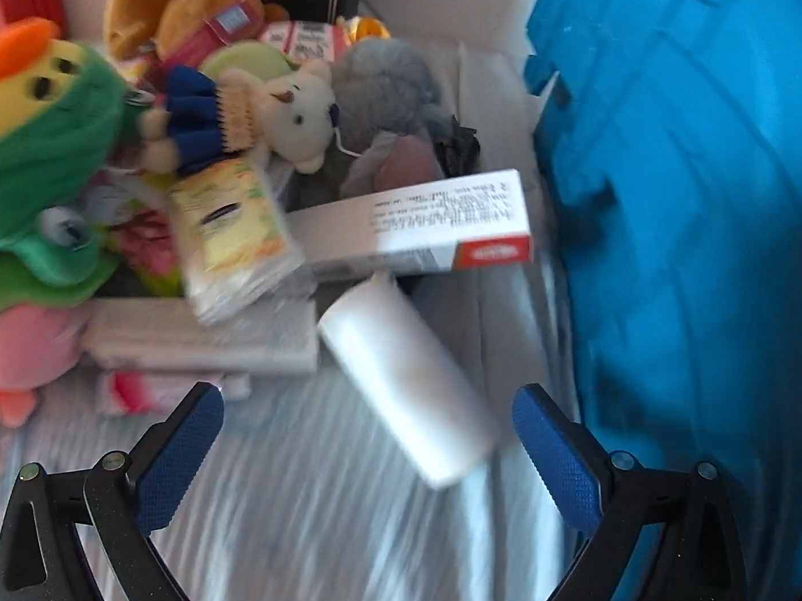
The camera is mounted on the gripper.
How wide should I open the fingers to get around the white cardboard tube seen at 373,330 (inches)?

1.8

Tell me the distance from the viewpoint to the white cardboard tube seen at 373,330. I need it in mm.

162

